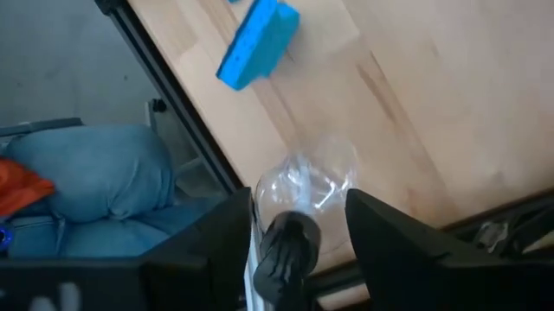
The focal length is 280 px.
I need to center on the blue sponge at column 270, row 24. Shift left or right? left
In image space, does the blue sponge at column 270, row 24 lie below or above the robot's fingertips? above
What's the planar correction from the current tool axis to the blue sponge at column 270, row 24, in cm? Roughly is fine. left 1 cm, up 7 cm
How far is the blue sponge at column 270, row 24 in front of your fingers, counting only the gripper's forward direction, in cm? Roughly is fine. 11 cm
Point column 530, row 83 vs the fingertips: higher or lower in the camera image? higher
